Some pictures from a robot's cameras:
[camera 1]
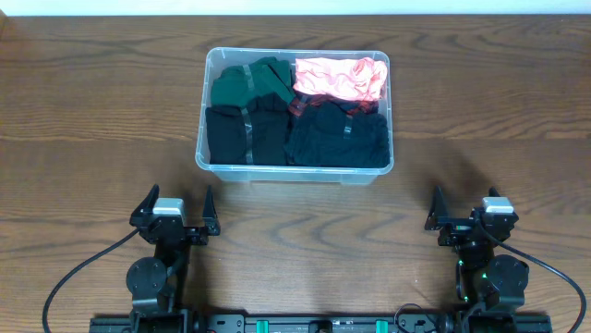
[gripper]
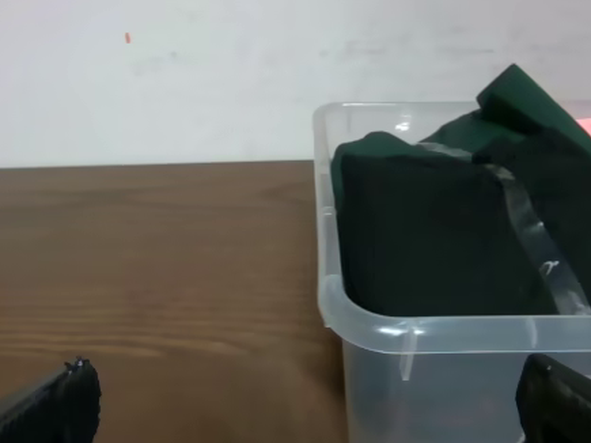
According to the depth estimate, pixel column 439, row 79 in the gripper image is 57.2 centimeters from the camera.
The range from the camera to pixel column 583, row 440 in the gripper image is 7.4 centimeters.
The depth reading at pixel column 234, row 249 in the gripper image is 43.4 centimeters.
